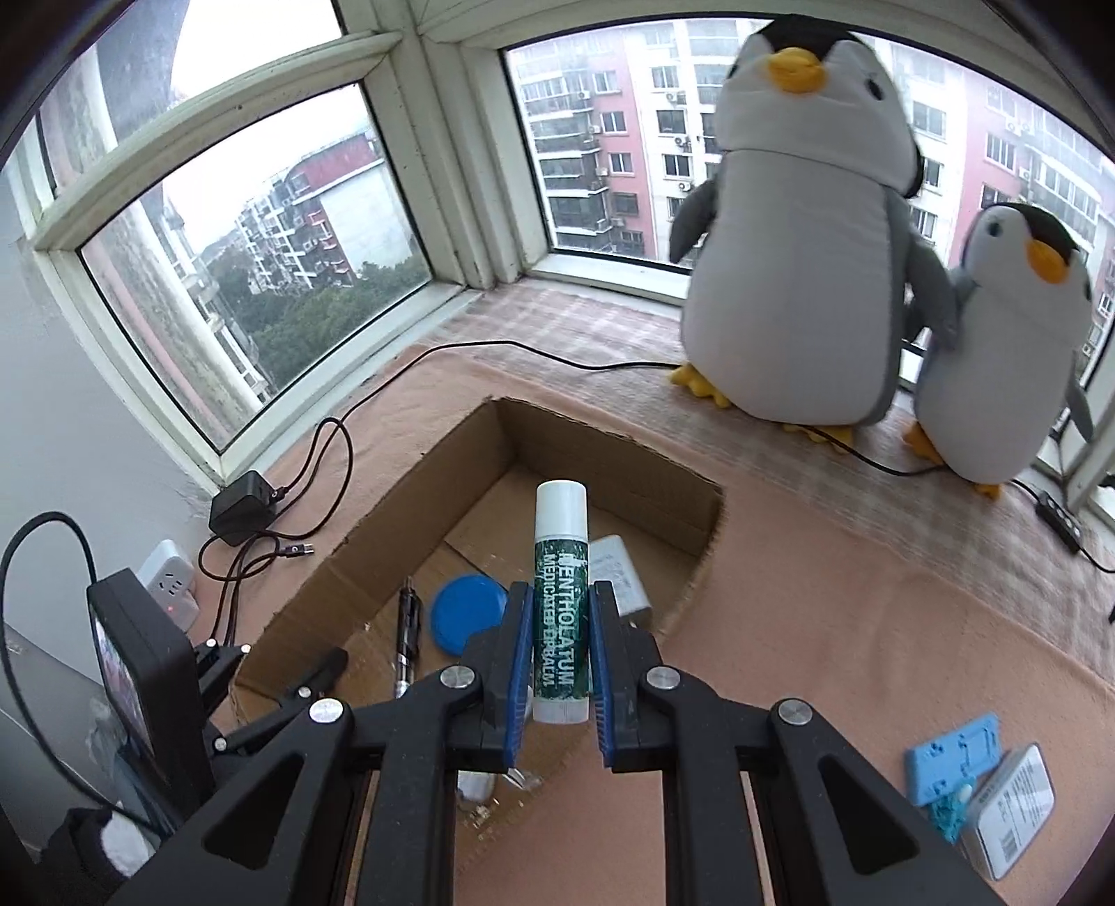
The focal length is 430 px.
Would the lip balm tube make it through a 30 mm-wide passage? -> Yes
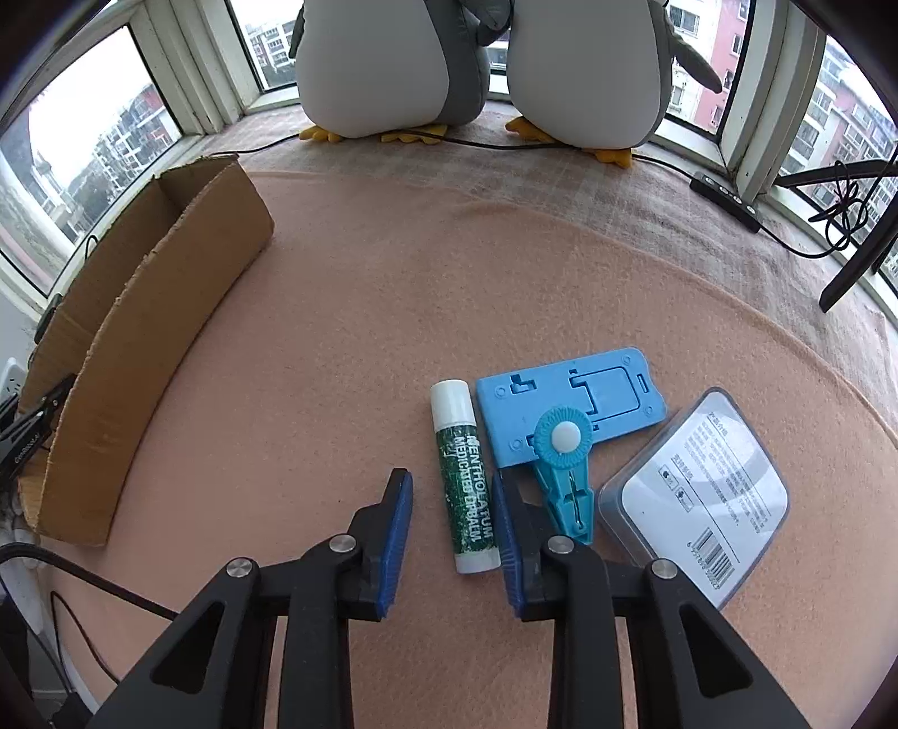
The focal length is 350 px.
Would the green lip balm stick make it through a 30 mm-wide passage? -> Yes
